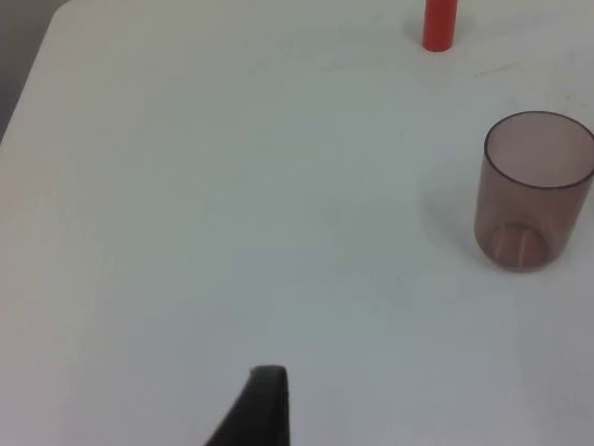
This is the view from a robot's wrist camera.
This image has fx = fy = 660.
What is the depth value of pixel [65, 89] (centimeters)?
Approx. 65.5 centimeters
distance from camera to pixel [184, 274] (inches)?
Approx. 19.4 inches
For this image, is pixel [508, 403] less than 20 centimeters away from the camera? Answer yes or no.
No
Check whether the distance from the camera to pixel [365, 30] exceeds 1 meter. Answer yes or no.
No
